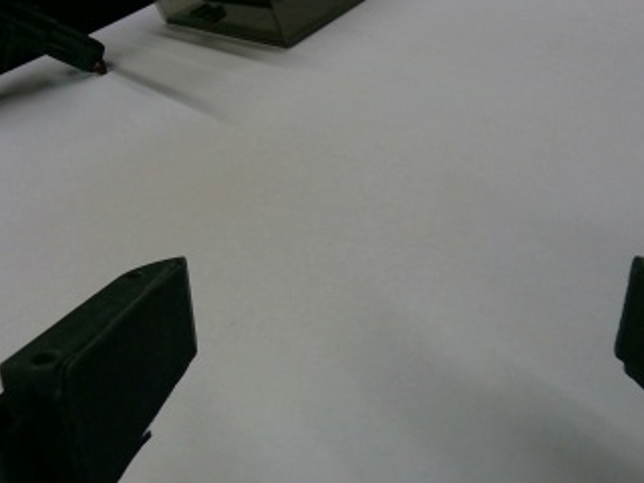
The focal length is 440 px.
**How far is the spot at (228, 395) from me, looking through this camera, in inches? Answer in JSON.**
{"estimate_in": 6.0}

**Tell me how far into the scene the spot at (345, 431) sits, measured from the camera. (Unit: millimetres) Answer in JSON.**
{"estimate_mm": 131}

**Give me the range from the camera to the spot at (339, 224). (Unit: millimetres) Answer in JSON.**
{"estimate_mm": 195}

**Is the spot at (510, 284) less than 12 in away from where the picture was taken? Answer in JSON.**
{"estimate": true}

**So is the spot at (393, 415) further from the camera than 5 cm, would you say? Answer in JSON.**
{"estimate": true}

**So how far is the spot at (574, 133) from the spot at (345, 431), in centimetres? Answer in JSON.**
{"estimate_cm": 16.3}

